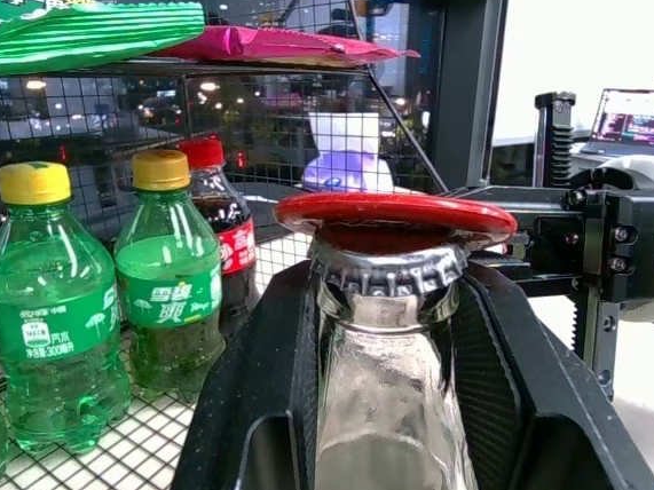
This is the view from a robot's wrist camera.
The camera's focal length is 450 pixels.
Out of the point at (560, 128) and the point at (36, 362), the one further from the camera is the point at (36, 362).
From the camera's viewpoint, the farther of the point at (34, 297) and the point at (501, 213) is the point at (34, 297).
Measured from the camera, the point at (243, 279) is 350 mm away.
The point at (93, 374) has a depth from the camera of 260 mm.
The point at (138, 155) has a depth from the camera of 271 mm.
